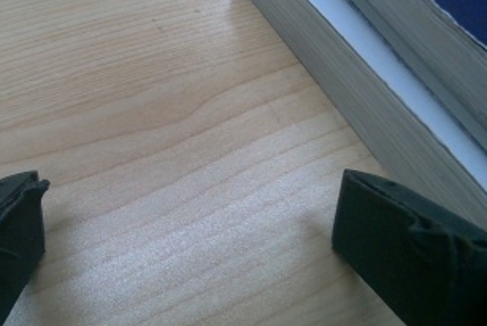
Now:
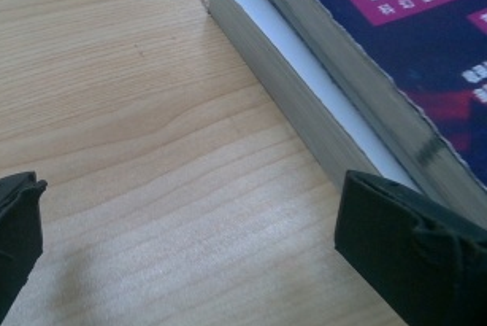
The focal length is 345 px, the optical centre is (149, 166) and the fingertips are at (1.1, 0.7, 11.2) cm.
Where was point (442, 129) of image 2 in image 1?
out of view
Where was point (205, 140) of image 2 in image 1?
[240, 130]
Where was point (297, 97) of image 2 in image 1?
[352, 79]
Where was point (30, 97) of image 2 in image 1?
[33, 80]
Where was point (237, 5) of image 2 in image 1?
out of view
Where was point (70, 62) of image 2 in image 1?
[78, 39]
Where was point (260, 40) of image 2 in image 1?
[305, 11]
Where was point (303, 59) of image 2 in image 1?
[360, 33]
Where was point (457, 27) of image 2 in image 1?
out of view
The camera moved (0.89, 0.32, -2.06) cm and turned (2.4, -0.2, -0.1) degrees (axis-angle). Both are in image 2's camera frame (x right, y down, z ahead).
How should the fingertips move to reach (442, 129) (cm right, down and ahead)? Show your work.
Same point in image 1: out of view, so can't triangulate
Estimated depth ≈ 9.5 cm
Right of the camera = (x - centre x) · depth / focal length = (442 - 149) · 9.5 / 345 = 8.1 cm
Down from the camera = (y - centre y) · depth / focal length = (129 - 166) · 9.5 / 345 = -1.0 cm
From the fingertips = (right, down, depth) - fingertips = (8.1, -1.0, 9.5) - (1.1, 0.7, 11.2) = (7.0, -1.7, -1.7) cm
Between the fingers? no
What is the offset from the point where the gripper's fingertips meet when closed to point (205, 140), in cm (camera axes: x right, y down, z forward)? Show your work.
Same point in image 1: (240, 130)
Lens distortion: small
Without the rotation = (240, 130) rotated by (-2.4, 0.2, 0.1) degrees = (241, 145)
Disparity in x = 241 - 205 = 36 px
Pixels from centre = 241 - 149 = 92 px
Depth = (focal length · move right - pixels from centre · move ahead) / disparity = (345 · 0.89 - 92 · (-2.06)) / 36 = (307.05 - (-189.52)) / 36 = 496.57 / 36 = 13.8 cm
Right of the camera = (x - centre x) · depth / focal length = (205 - 149) · 13.8 / 345 = 2.2 cm
Down from the camera = (y - centre y) · depth / focal length = (140 - 166) · 13.8 / 345 = -1.0 cm
From the fingertips = (right, down, depth) - fingertips = (2.2, -1.0, 13.8) - (1.1, 0.7, 11.2) = (1.1, -1.7, 2.6) cm
Between the fingers? no
